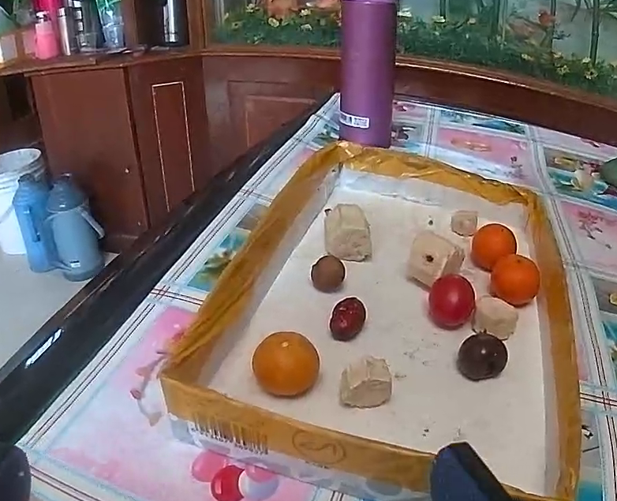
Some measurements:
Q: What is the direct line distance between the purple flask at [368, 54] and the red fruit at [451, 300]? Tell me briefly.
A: I get 333 millimeters.
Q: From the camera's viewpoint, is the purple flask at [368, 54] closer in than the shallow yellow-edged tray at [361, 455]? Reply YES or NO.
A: NO
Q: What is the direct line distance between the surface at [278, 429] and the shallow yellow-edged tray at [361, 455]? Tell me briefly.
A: Just about 33 millimeters.
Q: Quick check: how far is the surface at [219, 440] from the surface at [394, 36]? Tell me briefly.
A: About 475 millimeters apart.
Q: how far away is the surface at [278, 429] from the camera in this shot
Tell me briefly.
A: 176 millimeters from the camera.
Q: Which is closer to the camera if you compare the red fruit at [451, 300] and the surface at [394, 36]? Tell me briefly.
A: The red fruit at [451, 300] is nearer.
